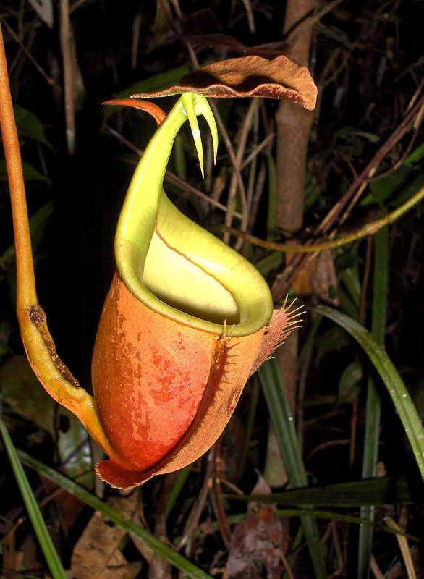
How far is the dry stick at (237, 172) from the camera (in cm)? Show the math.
Edge pixels: (253, 99), (240, 225)
Actual span: about 7.1 cm
Span in the image = sqrt((253 - 240)^2 + (225 - 99)^2) = 127 px
Focal length: about 980 px
Depth = focal length * actual span / span in the image = 980 * 7.1 / 127 = 54.8 cm
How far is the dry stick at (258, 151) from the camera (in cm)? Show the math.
Edge pixels: (273, 133), (240, 168)
Actual span: about 2.9 cm
Span in the image = sqrt((273 - 240)^2 + (168 - 133)^2) = 48 px
Depth = focal length * actual span / span in the image = 980 * 2.9 / 48 = 59.2 cm
